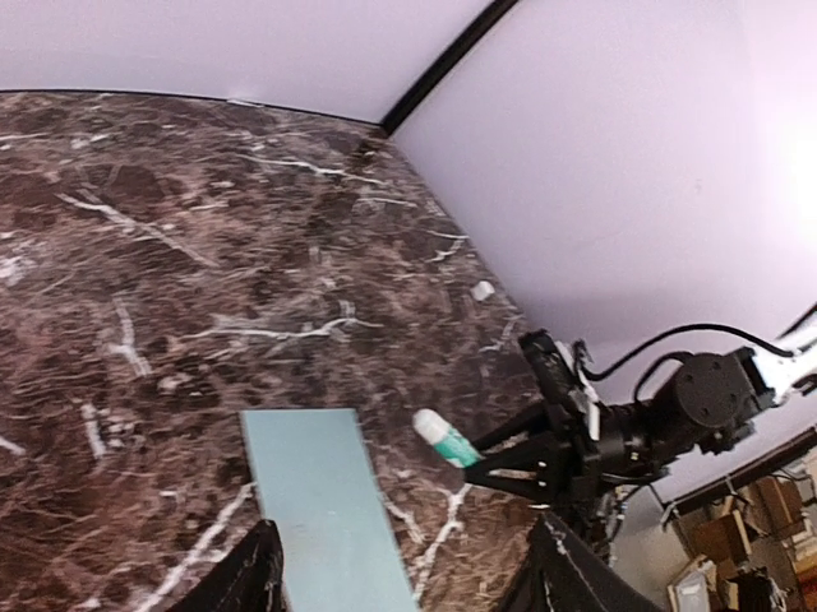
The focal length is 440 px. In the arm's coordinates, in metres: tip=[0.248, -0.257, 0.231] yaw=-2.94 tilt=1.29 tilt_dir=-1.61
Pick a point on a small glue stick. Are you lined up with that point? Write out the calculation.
Small glue stick: at (449, 443)
Spot straight below the gripper: (185, 587)
Error right in the image ~ 0.156 m
Error up in the image ~ 0.131 m
Image right, in the arm's axes = (cos(yaw), sin(yaw)) = (cos(-2.94), sin(-2.94)) = (-0.980, -0.200)
Image up, in the arm's axes = (-sin(yaw), cos(yaw)) = (0.200, -0.980)
Move = error right * image right + error up * image up = 0.156 * (-0.980, -0.200) + 0.131 * (0.200, -0.980) = (-0.127, -0.160) m
Target = tip + move = (0.248, -0.257) + (-0.127, -0.160) = (0.121, -0.417) m
Distance to move = sqrt((-0.127)**2 + (-0.160)**2) = 0.204 m
Lined up (within 0.02 m)? 0.204 >= 0.02, so no
